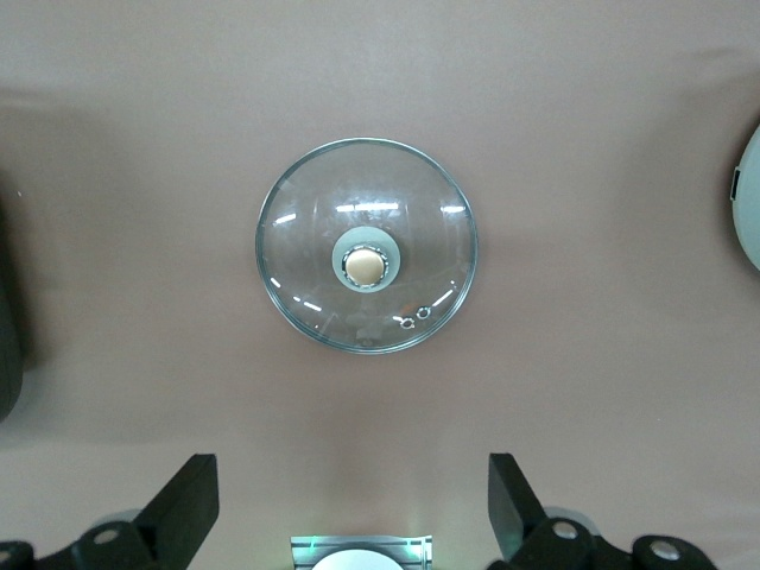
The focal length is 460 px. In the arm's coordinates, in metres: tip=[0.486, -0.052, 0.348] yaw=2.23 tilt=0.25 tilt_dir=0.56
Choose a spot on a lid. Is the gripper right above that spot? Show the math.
Lid: at (366, 246)
Spot straight below the gripper: (381, 240)
Gap right in the picture ≈ -0.015 m
Gap up in the picture ≈ -0.003 m
Picture right, in the arm's axes = (cos(yaw), sin(yaw)) = (cos(2.23), sin(2.23)) = (-0.612, 0.790)
Picture up, in the arm's axes = (-sin(yaw), cos(yaw)) = (-0.790, -0.612)
Move = gap right · picture right + gap up · picture up = -0.015 · (-0.612, 0.790) + (-0.003) · (-0.790, -0.612) = (0.012, -0.010) m
Goal = tip + move = (0.486, -0.052) + (0.012, -0.010) = (0.498, -0.062) m
Length of the move = √(0.012² + (-0.010)²) = 0.016 m
Lined up (within 0.02 m)? 0.016 < 0.02, so yes
